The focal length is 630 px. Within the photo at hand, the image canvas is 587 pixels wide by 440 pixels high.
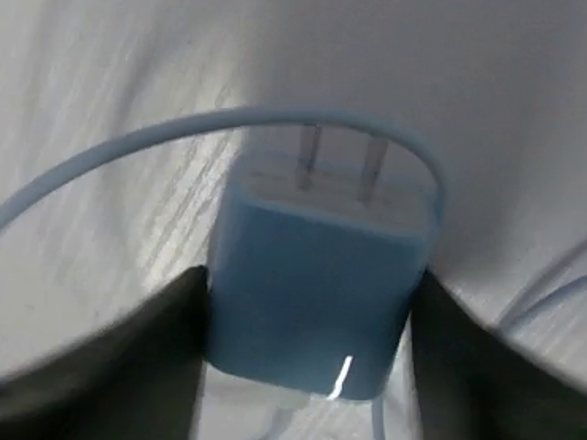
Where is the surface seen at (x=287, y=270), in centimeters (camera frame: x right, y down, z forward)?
(-0.1, 1.0, 12.0)

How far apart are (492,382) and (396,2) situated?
2.95 inches

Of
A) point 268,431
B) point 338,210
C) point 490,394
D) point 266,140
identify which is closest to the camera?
point 490,394

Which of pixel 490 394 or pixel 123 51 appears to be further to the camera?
pixel 123 51

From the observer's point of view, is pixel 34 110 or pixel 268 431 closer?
pixel 34 110

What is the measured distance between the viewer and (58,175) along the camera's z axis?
0.148 metres

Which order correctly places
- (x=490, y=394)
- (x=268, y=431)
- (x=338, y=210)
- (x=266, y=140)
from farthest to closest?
(x=268, y=431)
(x=266, y=140)
(x=338, y=210)
(x=490, y=394)

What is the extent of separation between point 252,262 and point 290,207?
14mm

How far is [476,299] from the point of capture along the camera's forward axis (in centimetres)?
14.7

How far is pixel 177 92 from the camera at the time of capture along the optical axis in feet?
0.442

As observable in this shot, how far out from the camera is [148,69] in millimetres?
133

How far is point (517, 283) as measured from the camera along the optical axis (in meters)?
0.144

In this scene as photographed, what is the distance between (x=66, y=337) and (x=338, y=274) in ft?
0.293

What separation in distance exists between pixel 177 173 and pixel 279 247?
0.125 feet

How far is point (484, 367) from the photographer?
0.284ft

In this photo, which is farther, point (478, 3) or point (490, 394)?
point (478, 3)

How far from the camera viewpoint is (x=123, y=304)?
163 mm

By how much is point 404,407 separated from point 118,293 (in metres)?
0.080

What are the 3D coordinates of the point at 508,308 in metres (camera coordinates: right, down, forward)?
(0.051, 0.021, 0.147)

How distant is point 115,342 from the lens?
100mm

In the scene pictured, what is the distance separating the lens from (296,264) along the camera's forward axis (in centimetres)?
11.9

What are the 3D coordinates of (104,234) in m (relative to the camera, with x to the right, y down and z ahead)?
(-0.046, 0.003, 0.154)

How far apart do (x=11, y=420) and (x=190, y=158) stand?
0.085 metres
